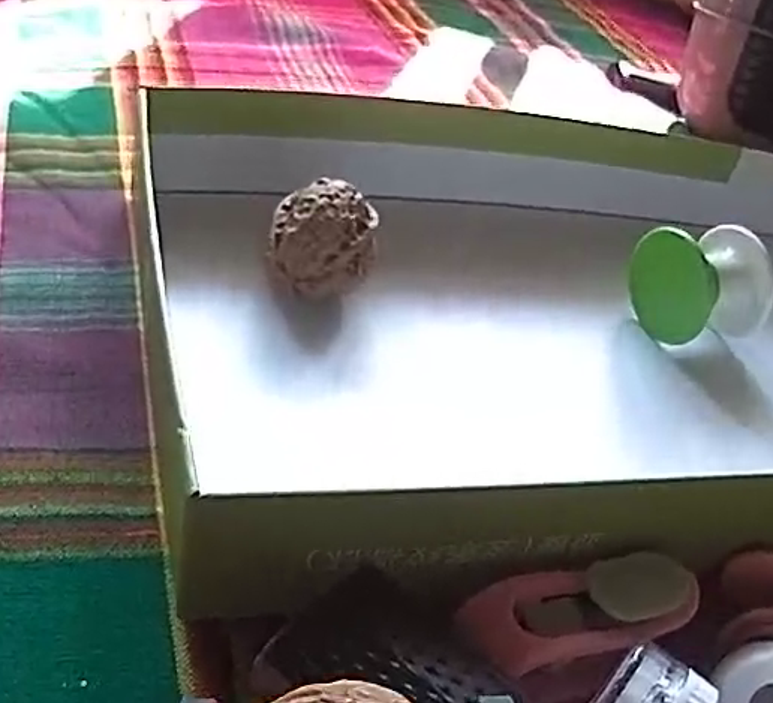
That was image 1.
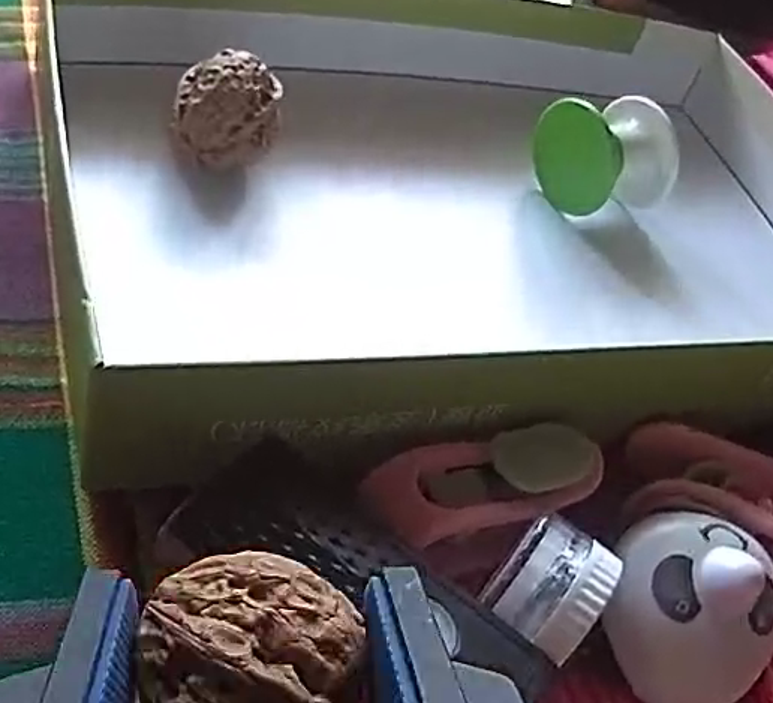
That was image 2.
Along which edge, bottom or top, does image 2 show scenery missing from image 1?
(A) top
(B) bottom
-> B
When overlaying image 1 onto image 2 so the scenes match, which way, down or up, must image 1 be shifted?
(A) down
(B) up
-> B
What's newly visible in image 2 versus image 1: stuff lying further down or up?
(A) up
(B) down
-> B
